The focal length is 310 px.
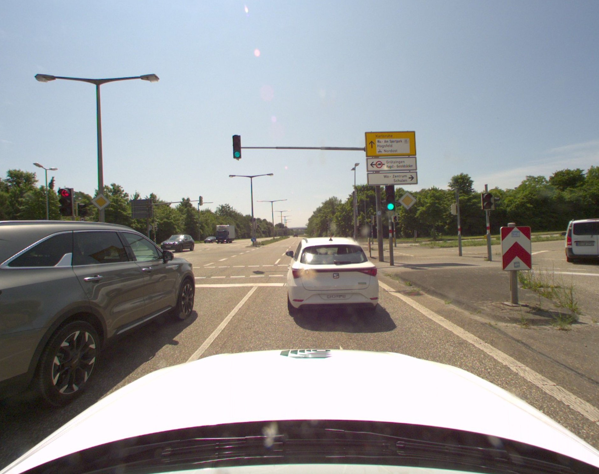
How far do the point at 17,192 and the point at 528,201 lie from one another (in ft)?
277

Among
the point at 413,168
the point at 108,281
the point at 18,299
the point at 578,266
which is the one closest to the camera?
the point at 18,299

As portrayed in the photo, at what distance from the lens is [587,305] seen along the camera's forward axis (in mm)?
5719

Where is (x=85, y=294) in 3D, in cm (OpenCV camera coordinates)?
(-214, 56, 310)

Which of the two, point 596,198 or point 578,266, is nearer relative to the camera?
point 578,266

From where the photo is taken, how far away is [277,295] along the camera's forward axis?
7743mm

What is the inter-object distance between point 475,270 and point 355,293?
7197mm

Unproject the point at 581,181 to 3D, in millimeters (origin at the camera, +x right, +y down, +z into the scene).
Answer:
(53406, -10291, 57813)

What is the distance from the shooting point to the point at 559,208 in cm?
5427

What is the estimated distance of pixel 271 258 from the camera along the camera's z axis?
20005 mm

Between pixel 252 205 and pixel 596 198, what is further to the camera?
pixel 596 198

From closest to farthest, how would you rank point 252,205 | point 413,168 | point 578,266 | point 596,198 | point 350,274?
point 350,274 → point 578,266 → point 413,168 → point 252,205 → point 596,198

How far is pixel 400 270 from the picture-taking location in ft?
38.2

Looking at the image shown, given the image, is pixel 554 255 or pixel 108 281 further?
pixel 554 255

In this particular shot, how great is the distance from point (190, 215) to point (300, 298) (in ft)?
239

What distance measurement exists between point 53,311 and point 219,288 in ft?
20.9

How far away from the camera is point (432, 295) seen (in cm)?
717

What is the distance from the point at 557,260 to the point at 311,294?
14559 millimetres

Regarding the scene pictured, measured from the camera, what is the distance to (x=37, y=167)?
24915mm

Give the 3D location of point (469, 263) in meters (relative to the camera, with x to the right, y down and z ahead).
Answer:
(7.38, 1.13, 13.35)

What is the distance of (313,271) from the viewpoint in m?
5.24

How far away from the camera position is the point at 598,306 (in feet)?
18.6

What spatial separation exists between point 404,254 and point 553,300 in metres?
14.4
